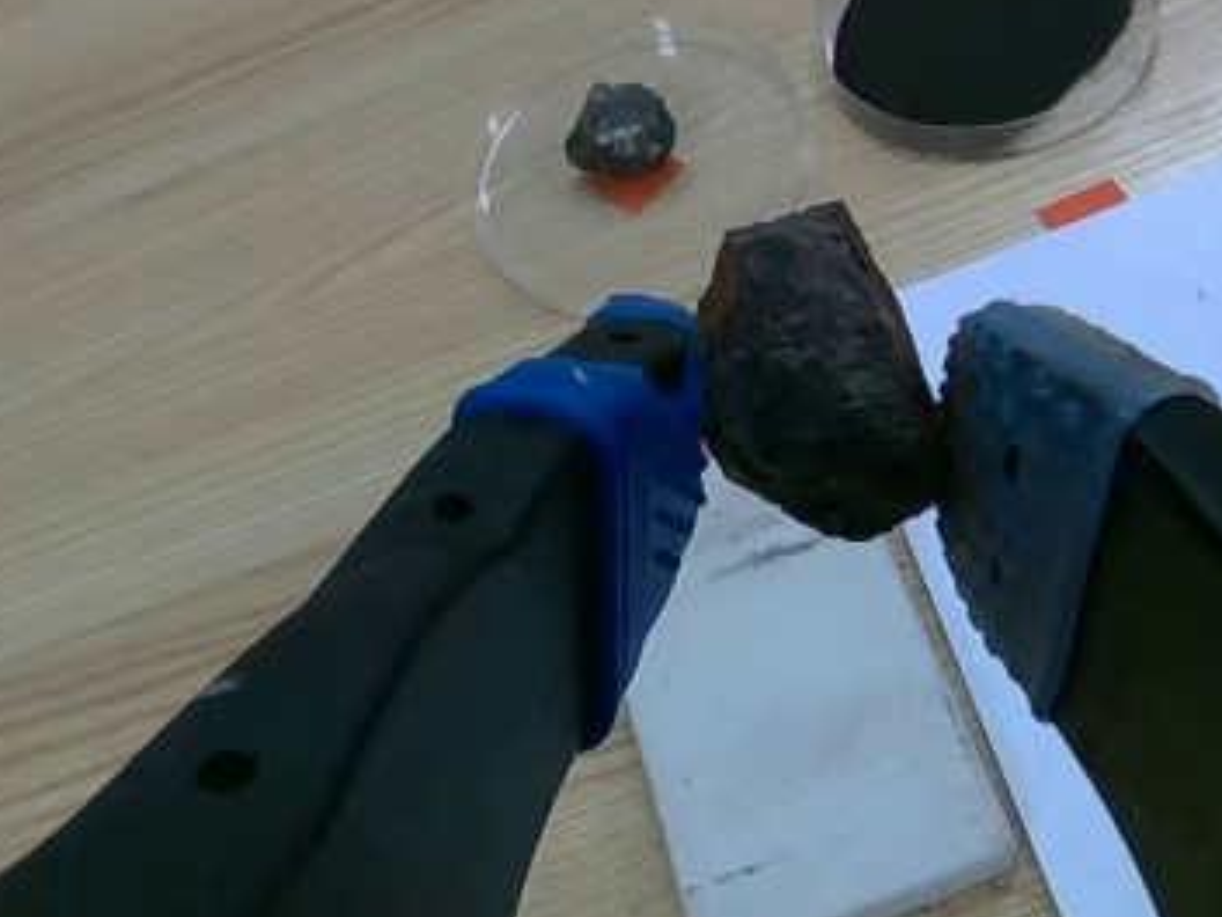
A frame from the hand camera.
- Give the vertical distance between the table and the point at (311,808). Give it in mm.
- It's 206mm up.
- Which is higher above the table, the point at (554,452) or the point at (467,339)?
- It's the point at (554,452).
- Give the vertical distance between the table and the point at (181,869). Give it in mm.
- Its height is 211mm.
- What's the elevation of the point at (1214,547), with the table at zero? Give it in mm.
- Its height is 174mm.
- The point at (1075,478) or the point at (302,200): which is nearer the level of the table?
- It's the point at (302,200).
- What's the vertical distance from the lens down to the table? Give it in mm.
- The camera is at 274mm.
